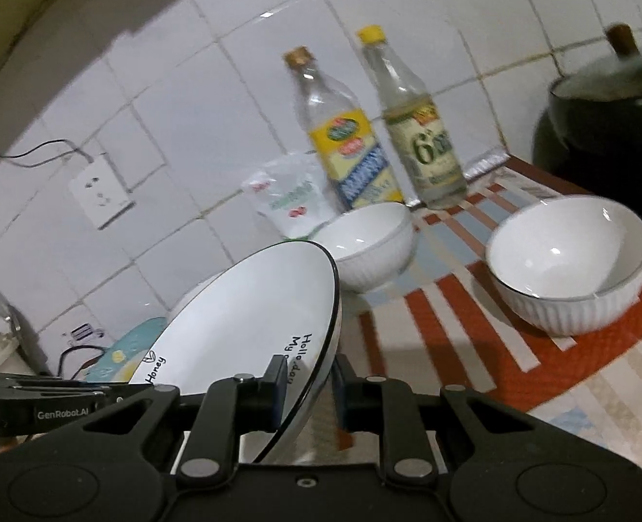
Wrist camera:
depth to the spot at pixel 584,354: 179 mm
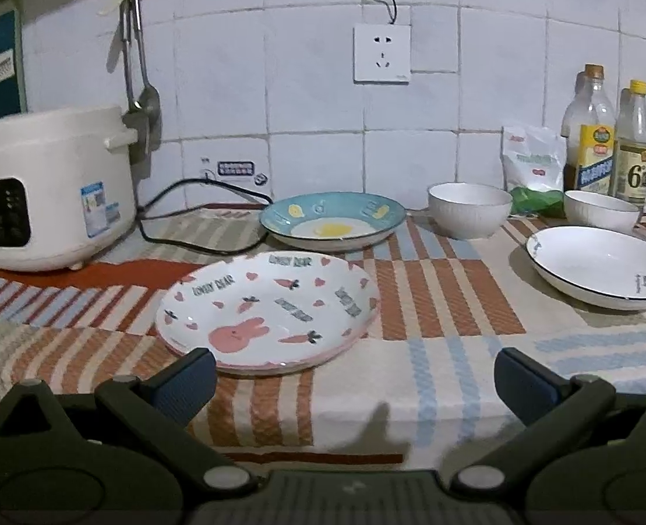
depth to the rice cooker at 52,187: 447 mm
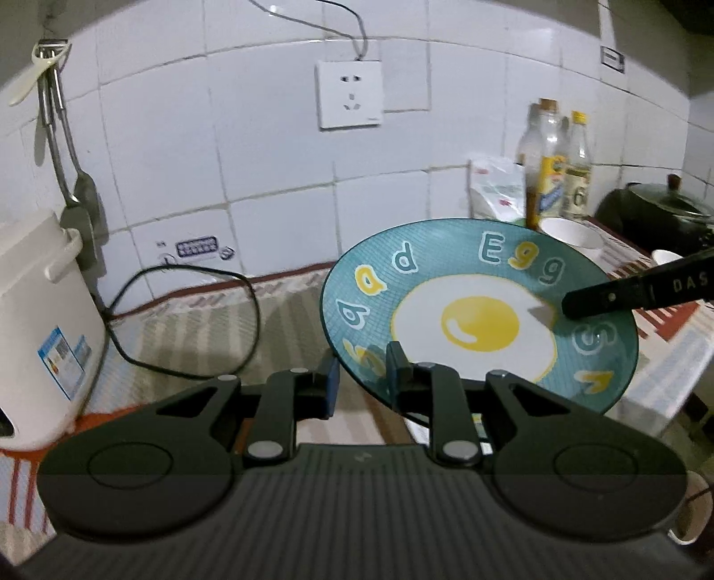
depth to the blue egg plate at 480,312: 204 mm
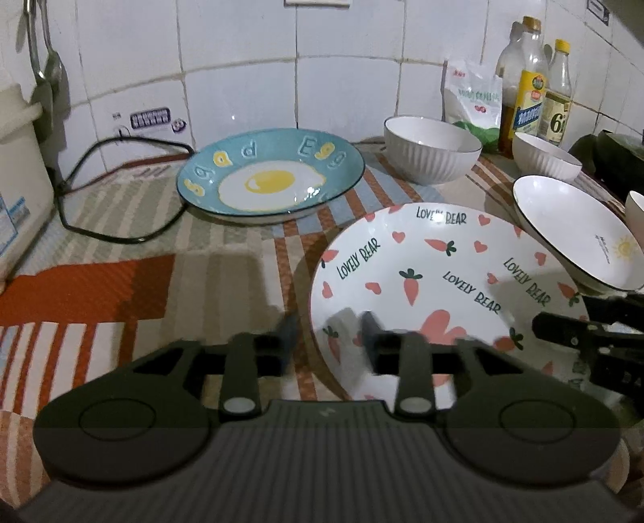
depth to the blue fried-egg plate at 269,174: 329 mm
